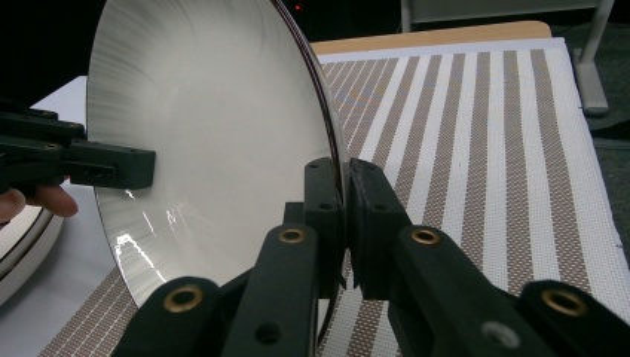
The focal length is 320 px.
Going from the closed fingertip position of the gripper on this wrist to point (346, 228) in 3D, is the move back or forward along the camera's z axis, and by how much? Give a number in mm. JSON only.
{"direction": "back", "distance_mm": 21}

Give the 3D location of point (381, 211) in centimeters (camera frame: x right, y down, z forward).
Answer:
(1.5, 0.8, 7.5)

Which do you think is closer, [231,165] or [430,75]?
[231,165]

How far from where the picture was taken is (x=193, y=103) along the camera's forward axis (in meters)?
0.168

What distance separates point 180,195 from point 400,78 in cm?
23.9

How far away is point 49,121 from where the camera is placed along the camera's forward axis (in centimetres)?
19.0

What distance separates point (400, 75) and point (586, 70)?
1441mm

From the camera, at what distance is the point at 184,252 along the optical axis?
182mm

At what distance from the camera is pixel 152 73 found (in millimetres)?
170

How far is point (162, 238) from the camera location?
0.186 metres

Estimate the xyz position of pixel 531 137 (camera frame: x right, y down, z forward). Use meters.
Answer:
(0.150, -0.028, 0.222)

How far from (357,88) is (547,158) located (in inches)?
7.11

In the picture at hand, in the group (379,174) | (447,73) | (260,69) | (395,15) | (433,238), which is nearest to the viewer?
(433,238)

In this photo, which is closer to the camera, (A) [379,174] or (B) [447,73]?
(A) [379,174]

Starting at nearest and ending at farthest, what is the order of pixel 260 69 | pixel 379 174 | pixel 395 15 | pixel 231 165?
1. pixel 379 174
2. pixel 260 69
3. pixel 231 165
4. pixel 395 15

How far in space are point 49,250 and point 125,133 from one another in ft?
0.468

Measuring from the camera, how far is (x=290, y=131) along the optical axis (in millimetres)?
134

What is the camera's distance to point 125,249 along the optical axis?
0.185m

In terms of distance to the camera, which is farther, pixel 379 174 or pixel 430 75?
pixel 430 75

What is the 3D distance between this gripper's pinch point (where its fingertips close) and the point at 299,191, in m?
0.029

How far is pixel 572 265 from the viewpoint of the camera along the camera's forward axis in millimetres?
157

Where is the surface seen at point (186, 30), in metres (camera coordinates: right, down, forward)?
(-0.059, -0.069, 0.149)

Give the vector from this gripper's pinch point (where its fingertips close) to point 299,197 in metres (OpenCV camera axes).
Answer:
(-0.015, 0.001, 0.025)

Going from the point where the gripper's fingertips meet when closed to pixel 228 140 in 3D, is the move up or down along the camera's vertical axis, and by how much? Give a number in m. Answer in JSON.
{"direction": "up", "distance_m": 0.026}

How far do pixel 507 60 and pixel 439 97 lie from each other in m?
0.082

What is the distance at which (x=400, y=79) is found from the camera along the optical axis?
320 mm

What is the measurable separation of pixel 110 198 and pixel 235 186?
0.269 ft
